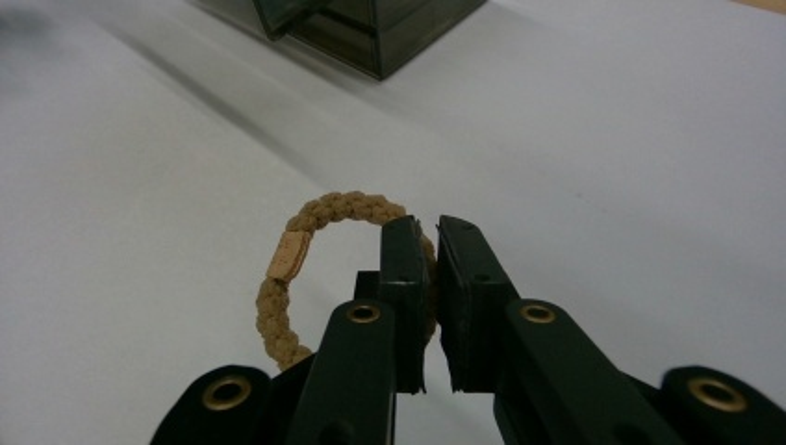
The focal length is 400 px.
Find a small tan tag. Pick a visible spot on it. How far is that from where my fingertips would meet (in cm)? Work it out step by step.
Where the fingertips would meet: pixel (424, 245), depth ~ 11.2 cm
Small tan tag: pixel (293, 245), depth ~ 11.0 cm
Forward = object depth - fingertip depth = 11.0 - 11.2 = -0.2 cm
Right of the fingertips ~ -3.6 cm
Down from the fingertips ~ 0.0 cm
Total distance = sqrt(forward**2 + right**2 + down**2) = sqrt((-0.2)**2 + (-3.6)**2 + 0.0**2) = 3.6 cm
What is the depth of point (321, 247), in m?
0.211
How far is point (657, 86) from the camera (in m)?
0.263
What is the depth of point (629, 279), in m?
0.191
